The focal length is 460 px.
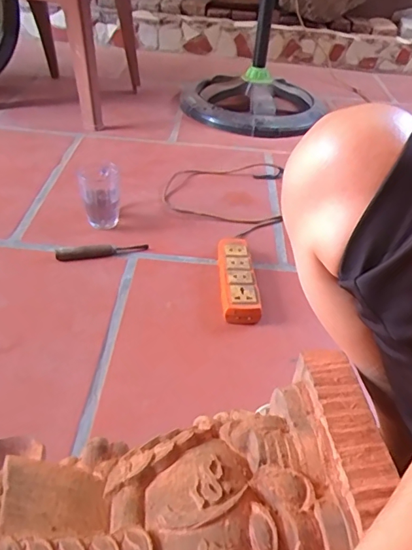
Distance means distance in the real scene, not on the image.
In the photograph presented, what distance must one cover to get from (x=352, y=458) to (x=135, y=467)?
166 mm

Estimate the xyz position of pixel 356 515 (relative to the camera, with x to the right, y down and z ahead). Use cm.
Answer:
(10.3, 16.5, 31.7)

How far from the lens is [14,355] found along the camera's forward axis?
2.176 ft

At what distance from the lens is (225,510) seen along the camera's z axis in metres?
0.319

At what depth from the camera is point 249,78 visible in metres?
1.438

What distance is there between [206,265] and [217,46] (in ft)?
4.733

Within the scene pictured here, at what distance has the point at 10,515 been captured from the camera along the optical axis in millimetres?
316

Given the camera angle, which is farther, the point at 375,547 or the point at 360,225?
the point at 360,225

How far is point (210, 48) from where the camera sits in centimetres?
199.0

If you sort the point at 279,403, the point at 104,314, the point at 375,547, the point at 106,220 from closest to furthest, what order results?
the point at 375,547 < the point at 279,403 < the point at 104,314 < the point at 106,220

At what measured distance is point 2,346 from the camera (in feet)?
2.196

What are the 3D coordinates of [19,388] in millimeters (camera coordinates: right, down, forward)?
(-251, 153, 623)

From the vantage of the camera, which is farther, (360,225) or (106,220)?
(106,220)

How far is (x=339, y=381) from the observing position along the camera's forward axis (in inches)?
15.77

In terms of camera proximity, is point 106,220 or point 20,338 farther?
point 106,220

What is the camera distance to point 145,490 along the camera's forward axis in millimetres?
349

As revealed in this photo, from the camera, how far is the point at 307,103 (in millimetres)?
1466

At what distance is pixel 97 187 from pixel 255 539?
28.28 inches

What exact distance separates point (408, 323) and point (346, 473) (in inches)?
4.72

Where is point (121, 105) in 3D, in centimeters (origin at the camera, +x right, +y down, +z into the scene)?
(-26.4, -52.8, 142.7)

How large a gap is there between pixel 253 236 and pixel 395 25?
5.346 ft

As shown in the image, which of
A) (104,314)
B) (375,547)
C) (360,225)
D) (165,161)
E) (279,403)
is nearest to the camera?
(375,547)

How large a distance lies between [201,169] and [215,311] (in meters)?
0.515
